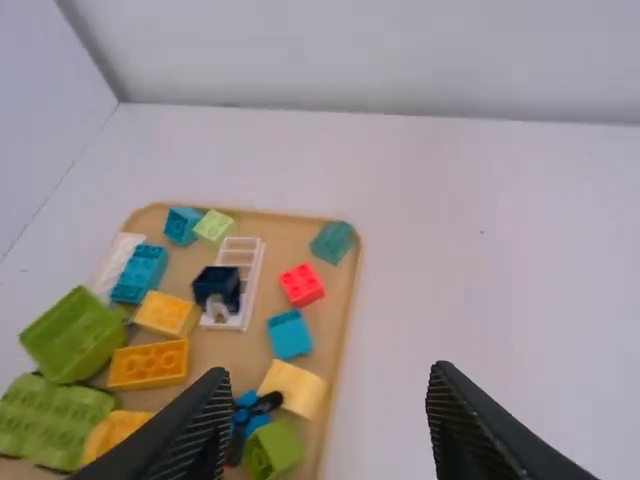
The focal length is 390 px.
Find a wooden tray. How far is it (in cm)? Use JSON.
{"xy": [341, 335], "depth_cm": 34.5}
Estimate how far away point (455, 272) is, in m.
0.373
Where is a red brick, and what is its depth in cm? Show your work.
Position in the image: (302, 285)
Endpoints: (292, 267), (311, 302)
Apparent size = sqrt((311 - 292)^2 + (302 - 267)^2) = 40 px
Physical size: about 3.7 cm
Distance = focal length * physical size / apparent size = 390 * 3.7 / 40 = 36.1 cm
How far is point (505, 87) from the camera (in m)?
0.479
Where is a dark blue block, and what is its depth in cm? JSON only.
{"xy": [217, 286], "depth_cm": 33.1}
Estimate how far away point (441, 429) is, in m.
0.086
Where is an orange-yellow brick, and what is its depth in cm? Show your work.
Position in the image: (148, 365)
Endpoints: (109, 372), (188, 360)
Apparent size = sqrt((188 - 109)^2 + (372 - 360)^2) = 80 px
Physical size: about 6.7 cm
Distance = focal length * physical size / apparent size = 390 * 6.7 / 80 = 32.7 cm
